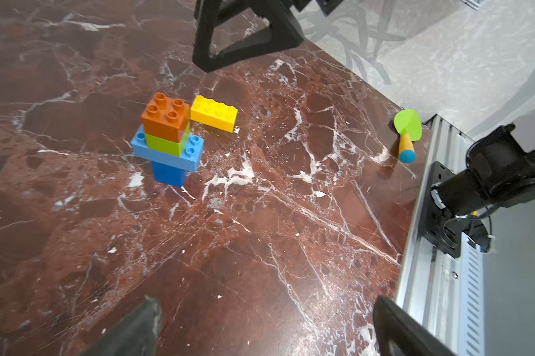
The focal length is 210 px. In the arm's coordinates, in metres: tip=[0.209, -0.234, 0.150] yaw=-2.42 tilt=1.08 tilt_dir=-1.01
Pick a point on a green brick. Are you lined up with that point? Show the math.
Green brick: pixel (161, 144)
Where the gripper would land if lowered vertically: (225, 325)
Error right in the image ≈ -0.086 m
Error up in the image ≈ 0.136 m
Image right, in the arm's axes = (cos(yaw), sin(yaw)) = (cos(-2.42), sin(-2.42)) = (-0.751, -0.661)
Image up, in the arm's axes = (-sin(yaw), cos(yaw)) = (0.661, -0.751)
Move = error right · image right + error up · image up = -0.086 · (-0.751, -0.661) + 0.136 · (0.661, -0.751) = (0.154, -0.045) m
New position = tip + move = (0.209, -0.234) + (0.154, -0.045) = (0.363, -0.279) m
Distance to move = √(0.154² + (-0.045)²) = 0.160 m
Lined up (within 0.02 m)? 0.160 ≥ 0.02, so no
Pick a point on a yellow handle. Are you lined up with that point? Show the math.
Yellow handle: pixel (405, 150)
Where the gripper would land if lowered vertically: (225, 325)
Error right in the image ≈ 0.297 m
Error up in the image ≈ 0.260 m
Image right, in the arm's axes = (cos(yaw), sin(yaw)) = (cos(-2.42), sin(-2.42)) = (-0.751, -0.661)
Image up, in the arm's axes = (-sin(yaw), cos(yaw)) = (0.661, -0.751)
Move = error right · image right + error up · image up = 0.297 · (-0.751, -0.661) + 0.260 · (0.661, -0.751) = (-0.051, -0.392) m
New position = tip + move = (0.209, -0.234) + (-0.051, -0.392) = (0.158, -0.626) m
Distance to move = √((-0.051)² + (-0.392)²) = 0.395 m
Lined up (within 0.02 m)? 0.395 ≥ 0.02, so no
